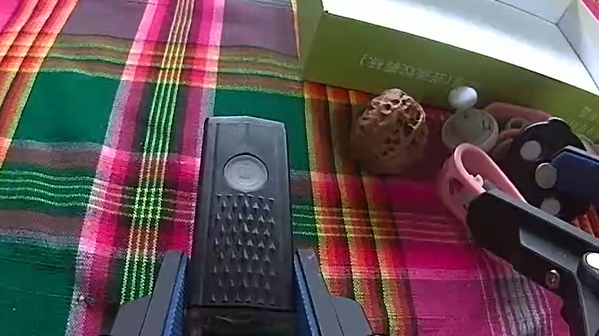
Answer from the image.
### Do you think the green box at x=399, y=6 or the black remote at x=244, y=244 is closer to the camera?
The black remote

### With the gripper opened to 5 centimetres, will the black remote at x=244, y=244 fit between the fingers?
Yes

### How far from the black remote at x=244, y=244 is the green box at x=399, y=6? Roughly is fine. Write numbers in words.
Twenty centimetres

